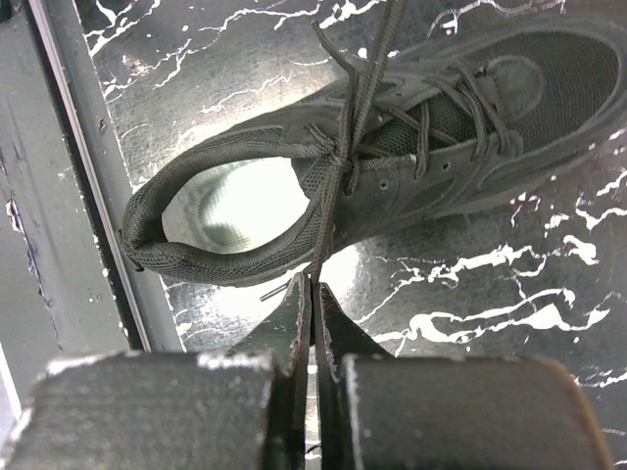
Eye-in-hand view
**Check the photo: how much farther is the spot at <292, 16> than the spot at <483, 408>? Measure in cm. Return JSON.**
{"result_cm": 23.2}

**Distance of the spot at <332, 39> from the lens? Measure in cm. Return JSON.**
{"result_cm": 25.9}

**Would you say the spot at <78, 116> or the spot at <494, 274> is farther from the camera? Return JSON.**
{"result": "spot at <78, 116>"}

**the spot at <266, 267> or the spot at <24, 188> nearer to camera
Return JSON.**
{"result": "spot at <266, 267>"}

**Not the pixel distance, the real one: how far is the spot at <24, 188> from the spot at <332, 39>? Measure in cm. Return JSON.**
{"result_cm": 27.3}

